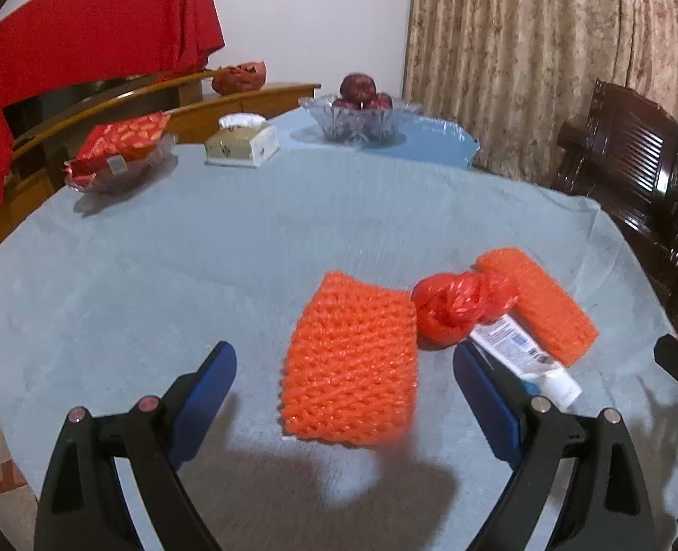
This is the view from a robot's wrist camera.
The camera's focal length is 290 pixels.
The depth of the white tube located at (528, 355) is 17.6 cm.
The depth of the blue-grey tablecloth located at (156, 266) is 26.7 cm.
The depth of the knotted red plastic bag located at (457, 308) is 17.5 cm.
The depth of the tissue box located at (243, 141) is 43.8 cm.
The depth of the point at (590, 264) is 26.3 cm.
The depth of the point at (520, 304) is 20.4 cm.
